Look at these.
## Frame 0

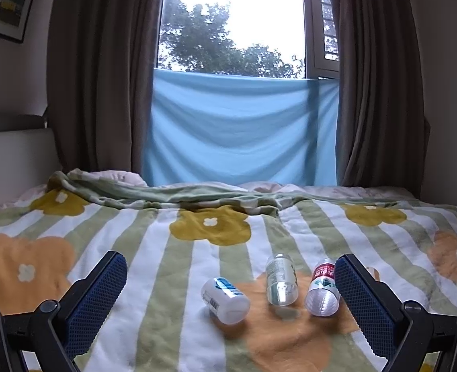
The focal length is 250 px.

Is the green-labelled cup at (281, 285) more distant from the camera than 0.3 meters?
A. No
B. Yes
B

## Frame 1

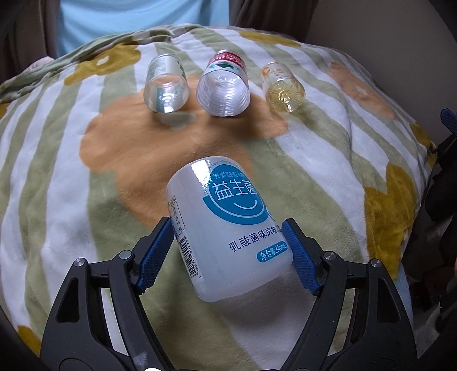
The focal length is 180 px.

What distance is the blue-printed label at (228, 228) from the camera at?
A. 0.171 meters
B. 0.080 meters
B

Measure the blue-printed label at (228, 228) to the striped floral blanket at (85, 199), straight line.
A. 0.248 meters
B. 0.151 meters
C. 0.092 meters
B

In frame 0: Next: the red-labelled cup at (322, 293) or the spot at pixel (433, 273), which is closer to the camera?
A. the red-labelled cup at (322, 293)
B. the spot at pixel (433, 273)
A

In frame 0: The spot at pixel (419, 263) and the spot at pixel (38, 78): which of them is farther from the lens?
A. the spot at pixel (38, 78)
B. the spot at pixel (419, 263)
A

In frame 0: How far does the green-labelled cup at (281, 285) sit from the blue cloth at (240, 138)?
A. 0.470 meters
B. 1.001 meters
B

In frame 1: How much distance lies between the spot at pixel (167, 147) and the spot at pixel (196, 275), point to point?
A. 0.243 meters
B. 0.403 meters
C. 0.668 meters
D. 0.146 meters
D

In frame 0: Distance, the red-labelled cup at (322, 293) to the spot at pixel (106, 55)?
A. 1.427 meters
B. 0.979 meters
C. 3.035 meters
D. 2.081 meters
A

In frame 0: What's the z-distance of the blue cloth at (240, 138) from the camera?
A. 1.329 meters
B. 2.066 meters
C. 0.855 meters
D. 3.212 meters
A

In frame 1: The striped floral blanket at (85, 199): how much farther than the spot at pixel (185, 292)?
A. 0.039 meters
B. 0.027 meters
B

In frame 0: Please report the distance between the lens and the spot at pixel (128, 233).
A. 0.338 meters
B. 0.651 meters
B

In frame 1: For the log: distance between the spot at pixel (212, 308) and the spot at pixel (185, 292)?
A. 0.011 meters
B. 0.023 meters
B

